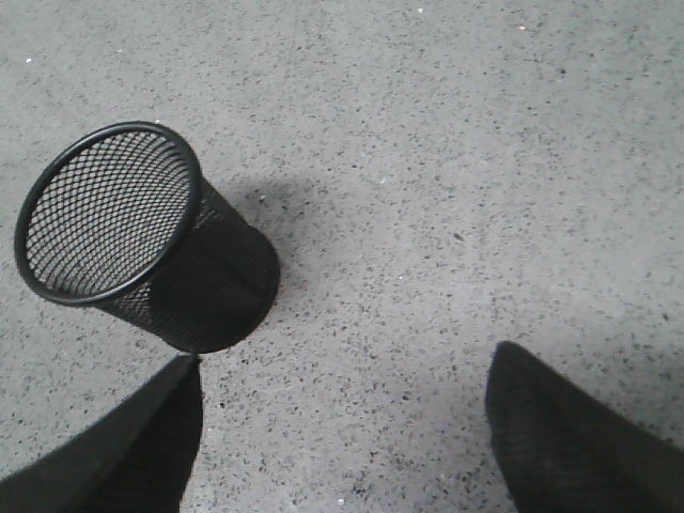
Distance of point [264, 137] from the lens? Roughly is fine. Say it as you would aloud.
Thirty-five centimetres

How far off is point [314, 477] from whoever took this picture? Roughly is fine. Say it as you would aloud.
Twenty-five centimetres

In the actual world, point [467, 311] is how far from point [576, 76]? Roughly is fine. Say it as you would aloud.
Sixteen centimetres

camera to point [494, 239] distance pls
Roughly is fine. Say it as you would aloud.
Twenty-seven centimetres

Length of the straight line joining point [264, 137] and point [518, 263]? Roughly is fine. Say it as you would aloud.
Eighteen centimetres

farther from camera: point [576, 76] than point [467, 311]? Answer yes or no.
Yes

Find the distance between point [104, 350] and the camera. Roughly is fine. Say it as you would aloud.
Thirty-one centimetres

